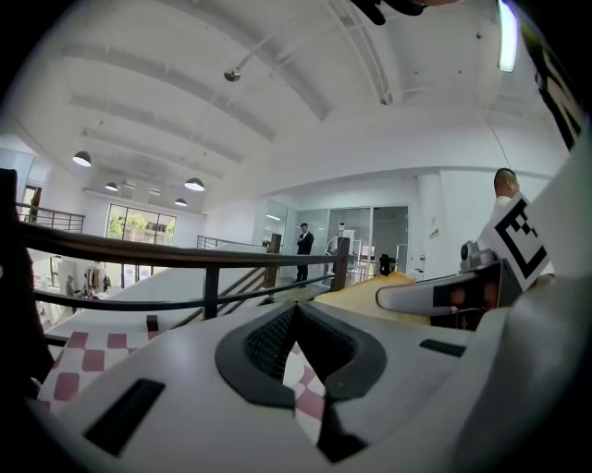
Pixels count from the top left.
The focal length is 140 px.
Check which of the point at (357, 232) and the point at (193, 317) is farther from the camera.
point at (357, 232)
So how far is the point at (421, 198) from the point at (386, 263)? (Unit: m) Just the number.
1.97
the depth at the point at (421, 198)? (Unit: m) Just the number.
2.41
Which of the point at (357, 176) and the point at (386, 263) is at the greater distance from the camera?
point at (386, 263)
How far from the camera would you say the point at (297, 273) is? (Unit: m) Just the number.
3.77
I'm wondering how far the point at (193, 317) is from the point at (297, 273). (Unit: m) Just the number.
2.69
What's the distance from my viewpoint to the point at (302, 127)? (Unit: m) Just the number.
2.62
